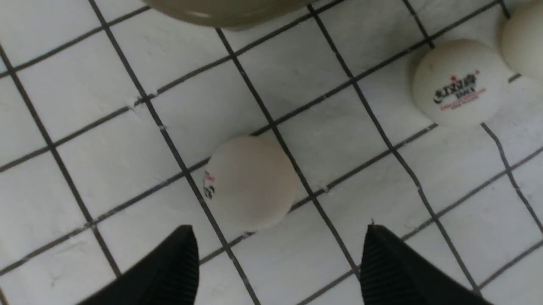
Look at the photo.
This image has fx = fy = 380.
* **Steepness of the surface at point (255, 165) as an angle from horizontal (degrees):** 10
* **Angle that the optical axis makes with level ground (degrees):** 80
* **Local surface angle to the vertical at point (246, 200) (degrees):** 56
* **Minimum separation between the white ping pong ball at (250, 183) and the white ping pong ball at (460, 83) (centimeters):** 7
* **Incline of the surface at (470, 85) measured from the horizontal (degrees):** 25
